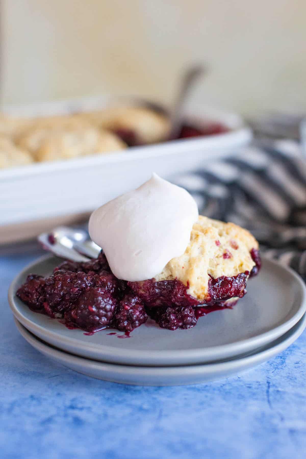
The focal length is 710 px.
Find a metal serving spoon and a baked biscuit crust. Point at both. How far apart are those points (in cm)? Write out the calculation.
Metal serving spoon: at (183, 95), depth: about 65.3 cm
Baked biscuit crust: at (211, 256), depth: about 35.9 cm
Gap across the image: about 13.7 cm
Depth gap = 65.3 - 35.9 = 29.4 cm
Distance = sqrt(gap across the image^2 + depth gap^2) = sqrt(13.7^2 + 29.4^2) = 32.4 cm
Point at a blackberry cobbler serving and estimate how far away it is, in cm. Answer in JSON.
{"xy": [148, 266], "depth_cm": 33.9}
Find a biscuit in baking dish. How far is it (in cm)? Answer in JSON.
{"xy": [69, 142], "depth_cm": 55.8}
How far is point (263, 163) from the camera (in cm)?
55.7
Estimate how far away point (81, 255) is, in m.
0.424
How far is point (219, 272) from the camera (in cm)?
35.4
